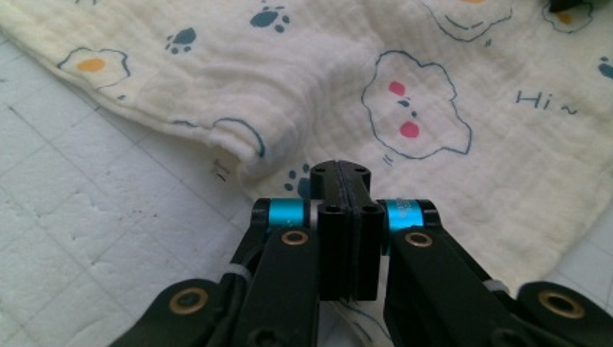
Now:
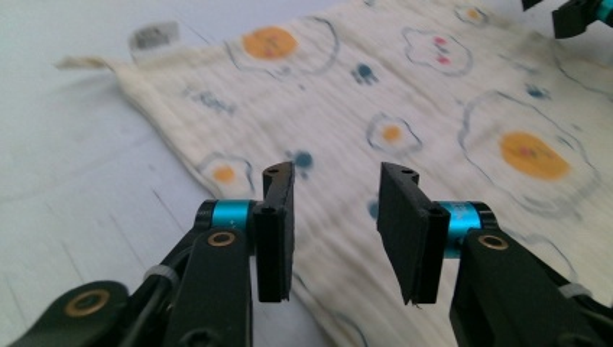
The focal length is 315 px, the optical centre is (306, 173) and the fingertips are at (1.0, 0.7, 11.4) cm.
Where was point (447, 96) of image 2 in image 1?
out of view
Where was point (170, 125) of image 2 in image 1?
[14, 21]
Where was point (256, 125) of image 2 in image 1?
[127, 10]
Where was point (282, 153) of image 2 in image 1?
[163, 39]
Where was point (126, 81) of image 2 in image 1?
out of view
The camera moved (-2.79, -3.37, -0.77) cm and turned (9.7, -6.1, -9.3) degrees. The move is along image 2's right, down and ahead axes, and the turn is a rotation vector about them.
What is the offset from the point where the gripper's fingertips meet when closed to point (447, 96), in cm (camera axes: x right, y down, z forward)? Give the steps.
Same point in image 1: out of view, so can't triangulate
Depth ≈ 20.2 cm
Right of the camera = (x − centre x) × depth / focal length = (447 − 306) × 20.2 / 315 = 9.0 cm
Down from the camera = (y − centre y) × depth / focal length = (96 − 173) × 20.2 / 315 = -4.9 cm
Offset = (right, down, depth) − fingertips = (9.0, -4.9, 20.2) − (1.0, 0.7, 11.4) = (8.0, -5.6, 8.8) cm
Would closing now pinch that exact spot? no
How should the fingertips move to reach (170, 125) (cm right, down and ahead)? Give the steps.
Same point in image 1: (14, 21)
Lens distortion: small
Corrected for the turn = (14, 21) rotated by (-9.7, 6.1, 9.3) degrees = (107, 56)
Shift in y = 56 − 125 = -69 px
Pixels from centre = 56 − 173 = -117 px
Depth = (focal length × move down − pixels from centre × move ahead) / shift = (315 × (-3.37) − (-117) × (-0.77)) / (-69) = (-1061.55 − 90.09) / (-69) = -1151.64 / (-69) = 16.7 cm
Right of the camera = (x − centre x) × depth / focal length = (170 − 306) × 16.7 / 315 = -7.2 cm
Down from the camera = (y − centre y) × depth / focal length = (125 − 173) × 16.7 / 315 = -2.5 cm
Offset = (right, down, depth) − fingertips = (-7.2, -2.5, 16.7) − (1.0, 0.7, 11.4) = (-8.2, -3.2, 5.3) cm
Would closing now pinch that exact spot? no
